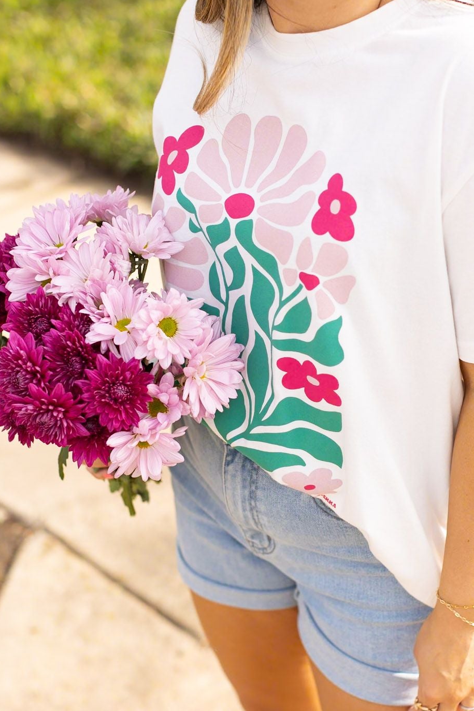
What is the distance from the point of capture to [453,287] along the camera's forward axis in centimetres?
117

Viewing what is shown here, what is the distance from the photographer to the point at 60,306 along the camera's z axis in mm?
1393

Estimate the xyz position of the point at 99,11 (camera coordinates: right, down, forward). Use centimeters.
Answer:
(-89, -224, 650)

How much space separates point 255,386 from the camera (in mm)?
1374

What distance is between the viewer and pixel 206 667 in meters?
2.42

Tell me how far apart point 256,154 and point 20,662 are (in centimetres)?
162

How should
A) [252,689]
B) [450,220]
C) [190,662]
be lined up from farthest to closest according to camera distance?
[190,662], [252,689], [450,220]

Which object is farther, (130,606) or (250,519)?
(130,606)

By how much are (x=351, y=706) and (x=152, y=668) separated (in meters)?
1.08

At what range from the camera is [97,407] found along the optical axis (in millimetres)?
1304

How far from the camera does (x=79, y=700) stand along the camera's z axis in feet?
7.74

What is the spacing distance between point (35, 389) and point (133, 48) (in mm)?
4815

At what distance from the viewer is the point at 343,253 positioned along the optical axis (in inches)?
47.6

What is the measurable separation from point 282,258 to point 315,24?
0.99 ft

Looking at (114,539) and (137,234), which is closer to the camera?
(137,234)

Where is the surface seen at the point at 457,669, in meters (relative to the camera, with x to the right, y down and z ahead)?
(0.29, 0.42, 1.33)

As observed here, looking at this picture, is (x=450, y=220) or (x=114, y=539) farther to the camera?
(x=114, y=539)

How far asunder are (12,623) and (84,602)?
184 mm

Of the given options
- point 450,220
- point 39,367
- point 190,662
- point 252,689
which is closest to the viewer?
point 450,220

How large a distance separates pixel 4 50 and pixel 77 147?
4.32ft

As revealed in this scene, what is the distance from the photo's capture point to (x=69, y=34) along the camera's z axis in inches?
236

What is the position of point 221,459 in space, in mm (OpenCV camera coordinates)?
(-22, 151, 1458)

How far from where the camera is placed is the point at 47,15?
6.52 meters
